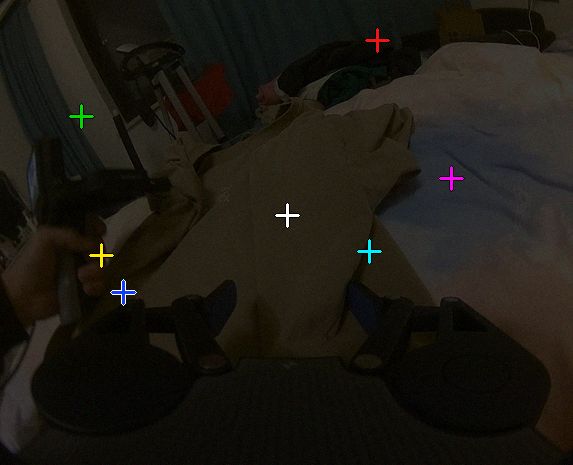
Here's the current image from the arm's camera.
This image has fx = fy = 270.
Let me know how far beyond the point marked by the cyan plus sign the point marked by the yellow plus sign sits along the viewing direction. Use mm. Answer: Close to 40 mm.
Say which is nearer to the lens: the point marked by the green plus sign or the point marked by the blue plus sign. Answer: The point marked by the blue plus sign is the nearer one.
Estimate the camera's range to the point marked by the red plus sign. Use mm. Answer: 1164 mm from the camera.
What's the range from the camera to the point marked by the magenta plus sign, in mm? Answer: 213 mm.
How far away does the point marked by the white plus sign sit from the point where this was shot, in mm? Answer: The point marked by the white plus sign sits about 243 mm away.
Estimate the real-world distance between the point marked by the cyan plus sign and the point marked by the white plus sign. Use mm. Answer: It's about 88 mm.
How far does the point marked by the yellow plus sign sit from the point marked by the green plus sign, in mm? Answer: The distance is about 1882 mm.
